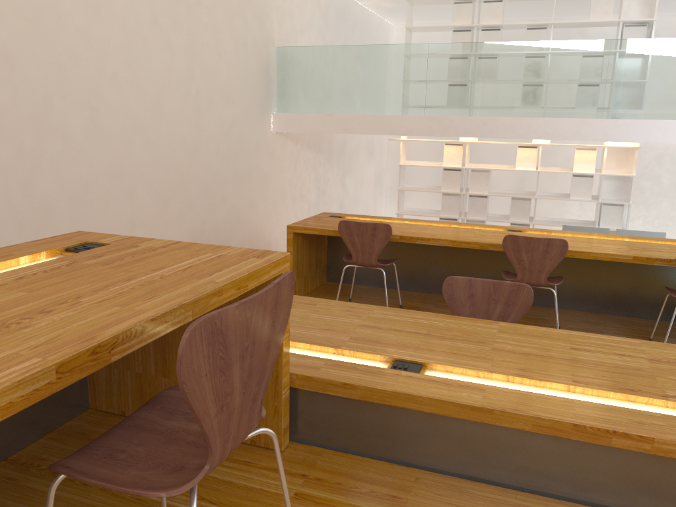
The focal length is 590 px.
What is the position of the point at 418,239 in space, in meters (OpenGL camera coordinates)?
(0.55, 0.10, -4.02)

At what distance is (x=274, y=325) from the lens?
42.8 inches

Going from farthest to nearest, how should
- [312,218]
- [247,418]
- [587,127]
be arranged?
[587,127] → [312,218] → [247,418]

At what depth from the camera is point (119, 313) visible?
3.65ft

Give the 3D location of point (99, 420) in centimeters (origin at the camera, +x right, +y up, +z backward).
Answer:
(-78, -55, -192)

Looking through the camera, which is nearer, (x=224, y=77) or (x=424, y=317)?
(x=424, y=317)

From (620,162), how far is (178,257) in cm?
694

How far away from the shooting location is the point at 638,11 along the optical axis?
6.84 metres

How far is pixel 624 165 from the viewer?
7.20 m

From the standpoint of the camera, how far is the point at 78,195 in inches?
167

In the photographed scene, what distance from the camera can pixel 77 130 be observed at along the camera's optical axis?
4188mm

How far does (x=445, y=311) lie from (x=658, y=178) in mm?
8090

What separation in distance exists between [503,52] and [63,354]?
608cm

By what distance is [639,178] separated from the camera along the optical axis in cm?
1060

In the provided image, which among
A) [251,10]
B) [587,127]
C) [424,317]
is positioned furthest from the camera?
[251,10]

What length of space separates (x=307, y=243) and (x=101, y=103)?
1867 mm

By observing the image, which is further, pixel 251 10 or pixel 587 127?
pixel 251 10

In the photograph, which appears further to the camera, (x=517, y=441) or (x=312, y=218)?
(x=312, y=218)

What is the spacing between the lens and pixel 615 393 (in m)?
1.70

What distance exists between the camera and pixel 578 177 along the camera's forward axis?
720 centimetres

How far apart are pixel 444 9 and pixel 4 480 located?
1005 centimetres

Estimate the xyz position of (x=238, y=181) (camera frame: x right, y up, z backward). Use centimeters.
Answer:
(-109, 79, -643)

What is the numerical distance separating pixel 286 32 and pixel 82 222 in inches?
158
